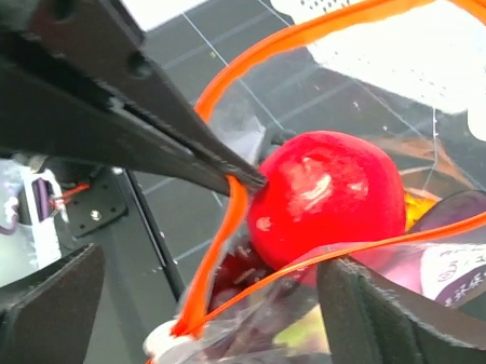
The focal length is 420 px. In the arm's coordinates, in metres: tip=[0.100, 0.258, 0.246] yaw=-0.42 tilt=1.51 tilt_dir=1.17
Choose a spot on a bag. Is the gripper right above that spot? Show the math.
Bag: pixel (246, 331)
Going straight down, the gripper lands at: (214, 269)
Offset right in the image ≈ 0.006 m
Offset up in the image ≈ -0.014 m
Image right, in the arm's axes = (cos(yaw), sin(yaw)) = (cos(-0.42), sin(-0.42)) = (0.913, -0.408)
Image up, in the arm's axes = (-sin(yaw), cos(yaw)) = (0.408, 0.913)
Move = offset right × image right + offset up × image up = 0.006 × (0.913, -0.408) + (-0.014) × (0.408, 0.913) = (0.000, -0.015) m
Goal = tip + move = (0.100, 0.258) + (0.000, -0.015) = (0.100, 0.243) m
Distance to move = √(0.000² + (-0.015)²) = 0.015 m
Lined up (within 0.02 m)? 0.015 < 0.02, so yes
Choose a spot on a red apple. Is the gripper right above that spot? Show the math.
Red apple: pixel (333, 190)
Going straight down, the gripper lands at: (214, 269)
Offset right in the image ≈ 0.048 m
Offset up in the image ≈ 0.034 m
Image right, in the arm's axes = (cos(yaw), sin(yaw)) = (cos(-0.42), sin(-0.42)) = (0.913, -0.408)
Image up, in the arm's axes = (-sin(yaw), cos(yaw)) = (0.408, 0.913)
Move = offset right × image right + offset up × image up = 0.048 × (0.913, -0.408) + 0.034 × (0.408, 0.913) = (0.058, 0.011) m
Goal = tip + move = (0.100, 0.258) + (0.058, 0.011) = (0.158, 0.269) m
Distance to move = √(0.058² + 0.011²) = 0.059 m
Lined up (within 0.02 m)? 0.059 ≥ 0.02, so no
